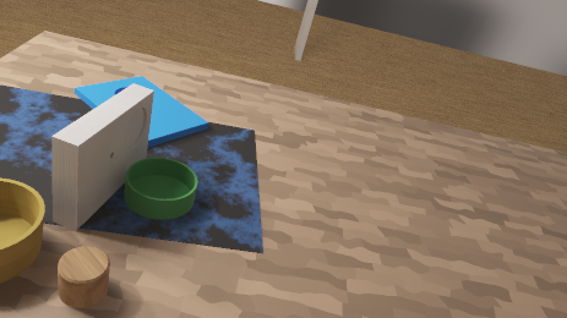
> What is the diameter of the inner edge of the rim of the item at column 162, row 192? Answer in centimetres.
About 6.5 centimeters
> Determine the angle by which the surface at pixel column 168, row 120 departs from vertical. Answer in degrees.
About 90 deg
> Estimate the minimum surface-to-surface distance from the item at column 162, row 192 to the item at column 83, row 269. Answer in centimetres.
About 7.8 centimeters
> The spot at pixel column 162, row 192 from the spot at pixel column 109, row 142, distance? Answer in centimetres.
About 8.7 centimeters
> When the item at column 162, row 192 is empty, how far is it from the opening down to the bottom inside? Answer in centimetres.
About 2.1 centimeters
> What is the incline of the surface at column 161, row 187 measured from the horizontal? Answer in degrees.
About 0 deg
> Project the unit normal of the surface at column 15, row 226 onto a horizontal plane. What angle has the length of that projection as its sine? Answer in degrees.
About 0 deg
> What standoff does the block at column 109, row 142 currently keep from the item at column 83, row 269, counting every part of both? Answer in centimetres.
About 4.6 centimeters
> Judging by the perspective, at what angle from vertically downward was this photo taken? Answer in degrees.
About 59 deg
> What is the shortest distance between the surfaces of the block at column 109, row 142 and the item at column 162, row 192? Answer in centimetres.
About 0.5 centimeters
